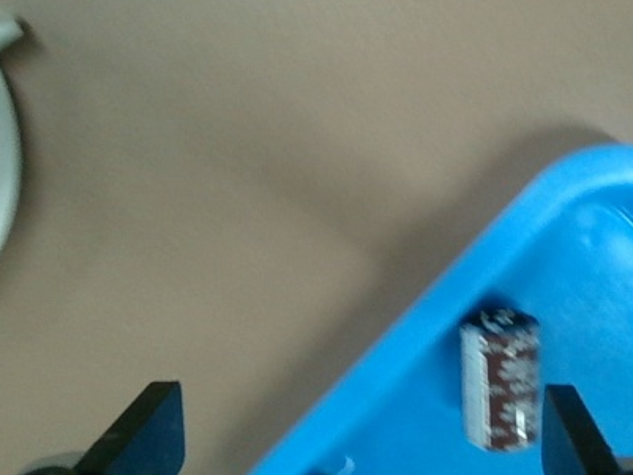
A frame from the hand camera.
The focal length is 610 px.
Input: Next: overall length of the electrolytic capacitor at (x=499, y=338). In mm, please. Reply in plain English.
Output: The maximum extent of the electrolytic capacitor at (x=499, y=338) is roughly 56mm.
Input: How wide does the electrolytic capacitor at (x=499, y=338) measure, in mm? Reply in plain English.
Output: For the electrolytic capacitor at (x=499, y=338), the width is 28mm.
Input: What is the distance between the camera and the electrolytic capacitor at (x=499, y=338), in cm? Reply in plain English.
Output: The estimated depth of the electrolytic capacitor at (x=499, y=338) from the camera is 22.0cm.
